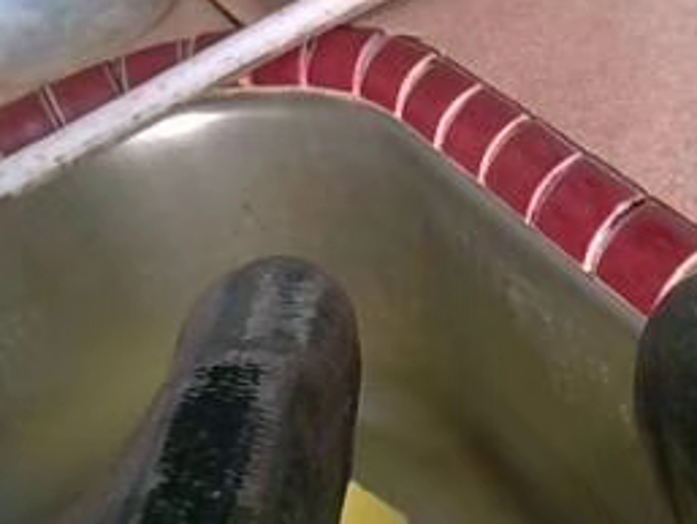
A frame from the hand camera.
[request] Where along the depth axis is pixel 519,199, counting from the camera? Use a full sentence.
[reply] In this image, the depth of pixel 519,199 is roughly 214 millimeters.
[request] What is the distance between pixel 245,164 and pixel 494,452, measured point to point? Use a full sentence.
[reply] Taking depth into account, pixel 245,164 and pixel 494,452 are 103 millimeters apart.
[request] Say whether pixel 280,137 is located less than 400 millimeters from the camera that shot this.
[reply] yes
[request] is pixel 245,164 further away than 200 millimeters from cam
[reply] yes
